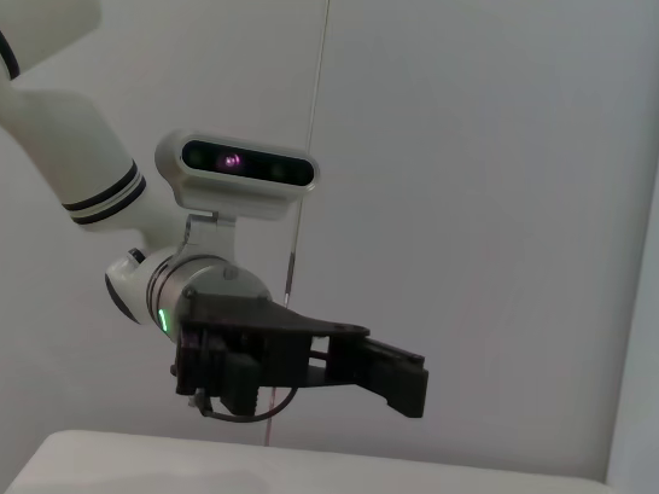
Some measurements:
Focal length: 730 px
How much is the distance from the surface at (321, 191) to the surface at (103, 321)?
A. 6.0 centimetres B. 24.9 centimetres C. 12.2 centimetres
B
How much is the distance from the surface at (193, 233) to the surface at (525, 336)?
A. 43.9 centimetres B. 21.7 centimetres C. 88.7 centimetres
A
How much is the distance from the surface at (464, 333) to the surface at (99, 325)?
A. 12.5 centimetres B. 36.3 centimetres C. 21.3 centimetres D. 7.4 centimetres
B
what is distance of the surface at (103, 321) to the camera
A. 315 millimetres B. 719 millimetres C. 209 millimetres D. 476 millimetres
B
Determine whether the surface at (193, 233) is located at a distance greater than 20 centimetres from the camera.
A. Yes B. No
A
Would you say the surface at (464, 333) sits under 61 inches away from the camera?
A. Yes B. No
A
